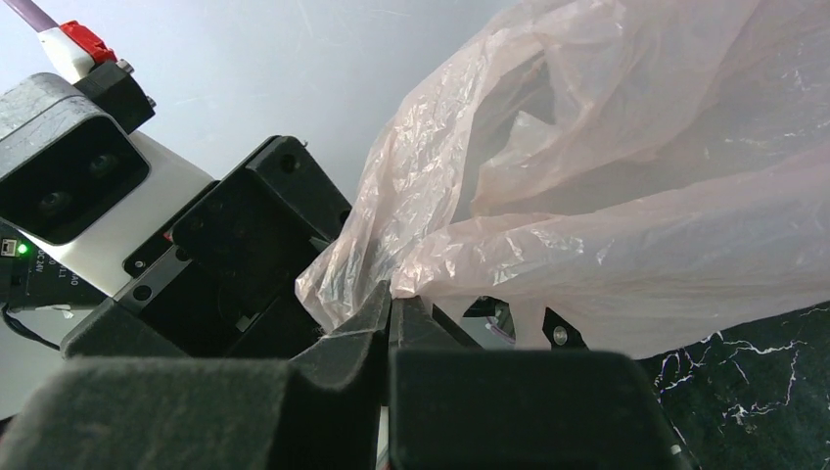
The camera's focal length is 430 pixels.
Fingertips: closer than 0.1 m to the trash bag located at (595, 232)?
Yes

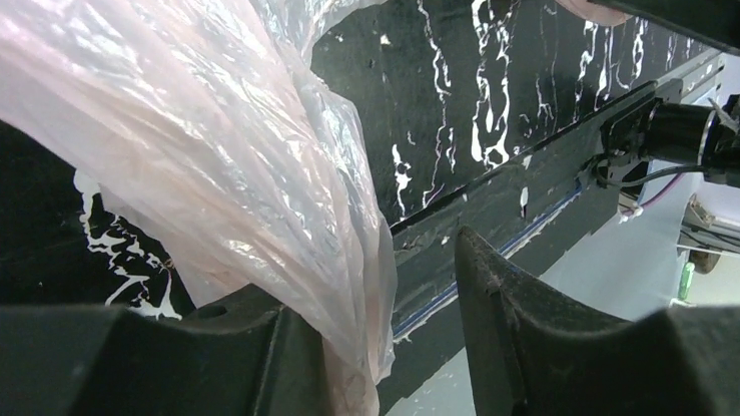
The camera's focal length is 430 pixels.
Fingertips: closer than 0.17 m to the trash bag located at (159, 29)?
Yes

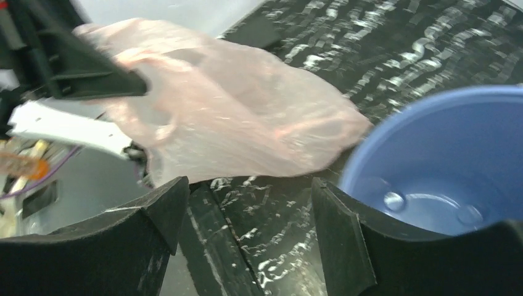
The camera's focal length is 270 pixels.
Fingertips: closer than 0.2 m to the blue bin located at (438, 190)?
No

